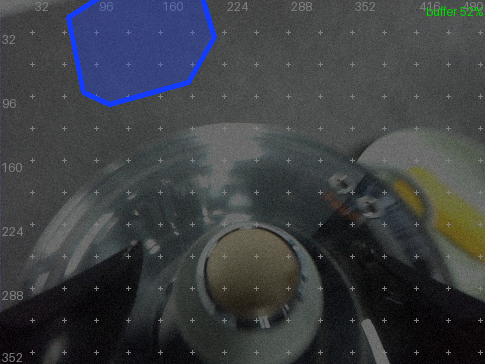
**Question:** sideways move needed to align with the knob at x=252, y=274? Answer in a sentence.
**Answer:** With respect to the gripper tips, the lateral displacement of the knob at x=252, y=274 is 0.2cm to the right.

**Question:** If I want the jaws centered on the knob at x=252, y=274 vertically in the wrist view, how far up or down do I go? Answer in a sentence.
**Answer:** To bring the jaws onto the knob at x=252, y=274 vertically in the wrist view, the gripper should travel 1.3cm down.

